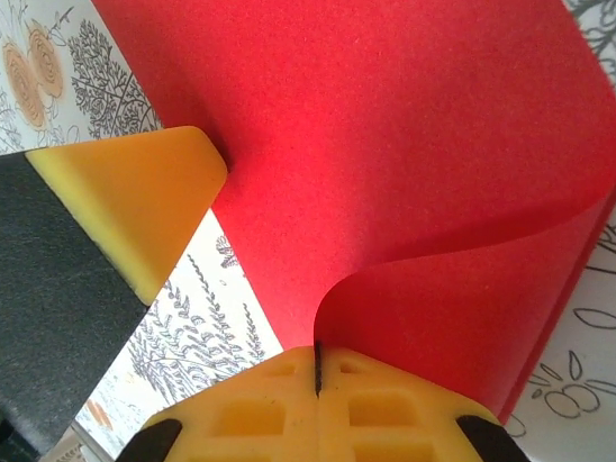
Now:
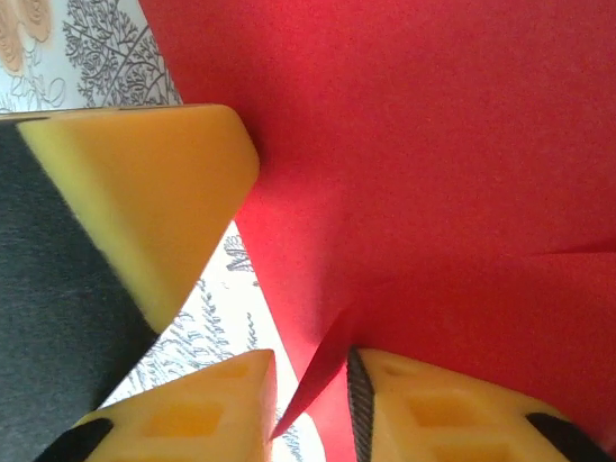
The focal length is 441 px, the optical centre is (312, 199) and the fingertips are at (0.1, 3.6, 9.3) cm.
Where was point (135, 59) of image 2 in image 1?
[128, 98]
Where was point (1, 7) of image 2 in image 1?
[23, 73]
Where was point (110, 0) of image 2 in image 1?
[104, 53]
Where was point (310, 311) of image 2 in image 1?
[293, 301]
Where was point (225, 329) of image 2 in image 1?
[228, 324]
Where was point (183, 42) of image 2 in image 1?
[161, 77]
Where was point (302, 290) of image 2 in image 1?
[283, 282]
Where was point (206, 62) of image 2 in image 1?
[176, 93]
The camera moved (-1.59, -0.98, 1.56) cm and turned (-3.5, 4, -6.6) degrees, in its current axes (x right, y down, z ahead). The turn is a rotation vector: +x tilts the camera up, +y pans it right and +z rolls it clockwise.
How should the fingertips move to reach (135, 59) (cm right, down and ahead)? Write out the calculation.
Same point in image 1: (128, 98)
Lens distortion: small
With the camera's turn undone = (128, 98) rotated by (3.5, -4, 6.6) degrees = (102, 42)
Shift in x = 102 - 135 = -33 px
Pixels from centre = 102 - 312 = -210 px
Depth = (focal length · move right - pixels from centre · move ahead) / shift = (441 · (-1.59) - (-210) · 1.56) / (-33) = (-701.19 - (-327.6)) / (-33) = -373.59 / (-33) = 11.3 cm
Right of the camera = (x - centre x) · depth / focal length = (135 - 312) · 11.3 / 441 = -4.5 cm
Down from the camera = (y - centre y) · depth / focal length = (59 - 199) · 11.3 / 441 = -3.6 cm
Offset = (right, down, depth) - fingertips = (-4.5, -3.6, 11.3) - (0.1, 3.6, 9.3) = (-4.6, -7.2, 2.0) cm
Would closing now pinch that exact spot? no
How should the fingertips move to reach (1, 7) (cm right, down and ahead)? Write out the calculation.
Same point in image 1: (23, 73)
Lens distortion: small
With the camera's turn undone = (23, 73) rotated by (3.5, -4, 6.6) degrees = (-11, -1)
Shift in x = -11 - 1 = -12 px
Pixels from centre = -11 - 312 = -323 px
Depth = (focal length · move right - pixels from centre · move ahead) / shift = (441 · (-1.59) - (-323) · 1.56) / (-12) = (-701.19 - (-503.88)) / (-12) = -197.31 / (-12) = 16.4 cm
Right of the camera ≈ -11.7 cm
Down from the camera ≈ -7.3 cm
Offset = (right, down, depth) - fingertips = (-11.7, -7.3, 16.4) - (0.1, 3.6, 9.3) = (-11.8, -10.9, 7.1) cm
Would closing now pinch that exact spot? no
